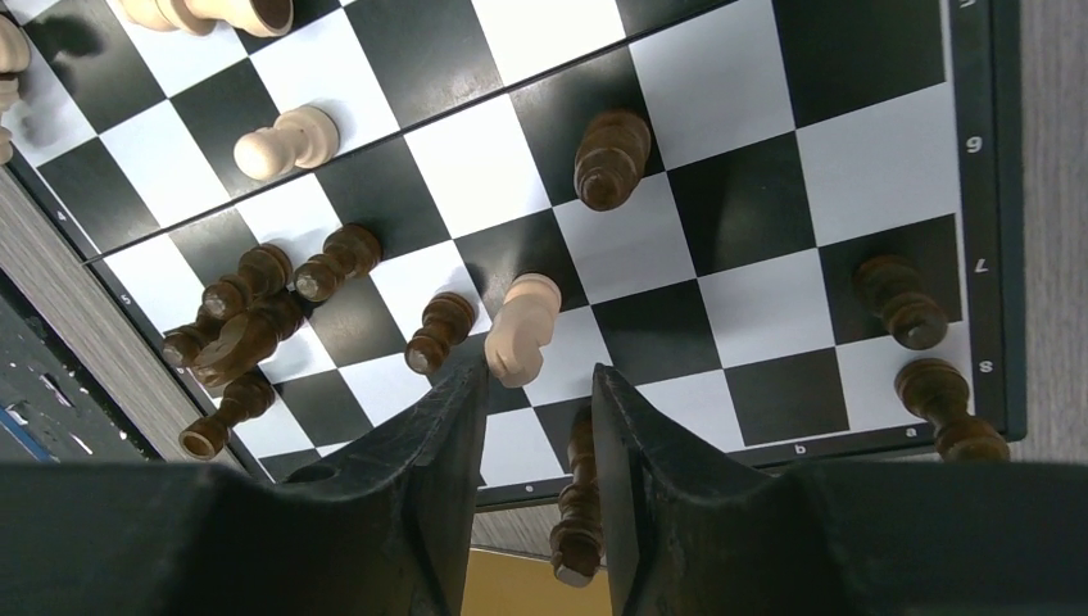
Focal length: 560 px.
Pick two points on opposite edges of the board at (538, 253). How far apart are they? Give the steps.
Real span ≈ 28.8 cm
Opposite edges: (80, 253), (1021, 253)
Span in the image = 1021 − 80 = 941 px
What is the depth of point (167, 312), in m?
0.199
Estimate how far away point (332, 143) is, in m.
0.152
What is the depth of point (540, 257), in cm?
16.0
